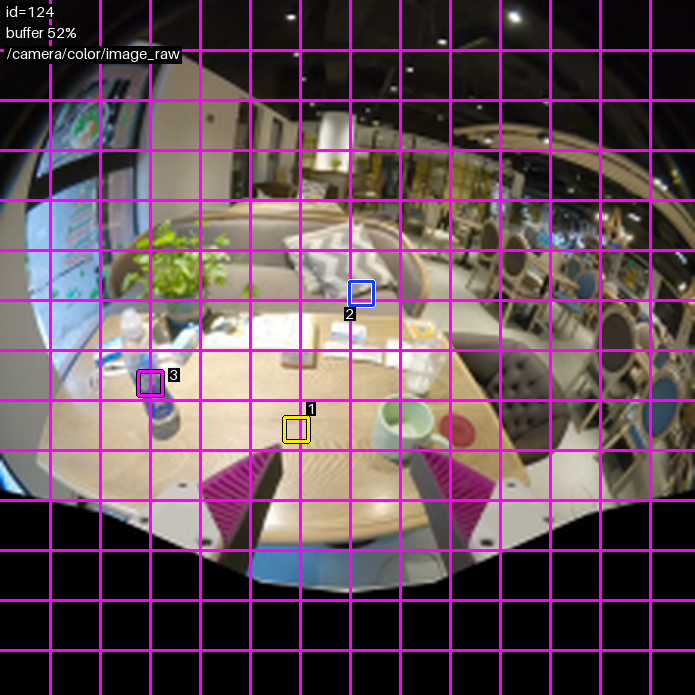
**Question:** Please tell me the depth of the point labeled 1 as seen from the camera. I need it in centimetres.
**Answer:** 49.3 centimetres

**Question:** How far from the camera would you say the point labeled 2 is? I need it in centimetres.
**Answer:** 144.6 centimetres

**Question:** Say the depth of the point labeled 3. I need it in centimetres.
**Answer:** 36.7 centimetres

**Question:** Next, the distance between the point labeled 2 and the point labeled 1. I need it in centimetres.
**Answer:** 106.4 centimetres

